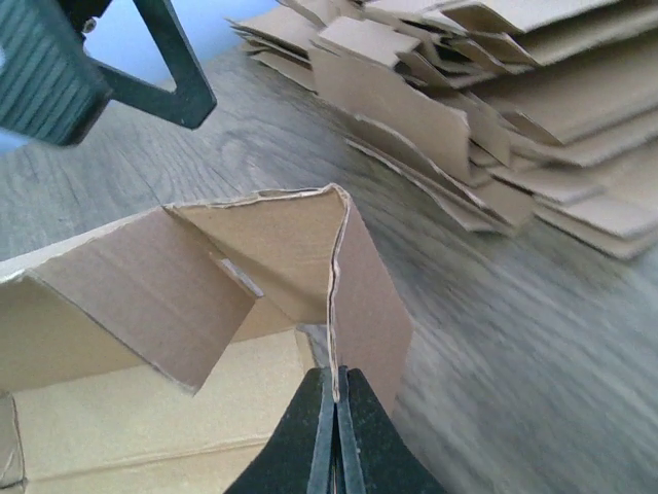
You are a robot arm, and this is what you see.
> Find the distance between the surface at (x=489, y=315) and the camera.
23.4 cm
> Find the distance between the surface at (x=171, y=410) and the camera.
21.6 cm
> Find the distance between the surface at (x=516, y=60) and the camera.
26.2 cm
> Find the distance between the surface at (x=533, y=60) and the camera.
25.8 cm
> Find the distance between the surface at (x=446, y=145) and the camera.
26.5 cm
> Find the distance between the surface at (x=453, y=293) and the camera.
24.7 cm
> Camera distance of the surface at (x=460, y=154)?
26.1 cm
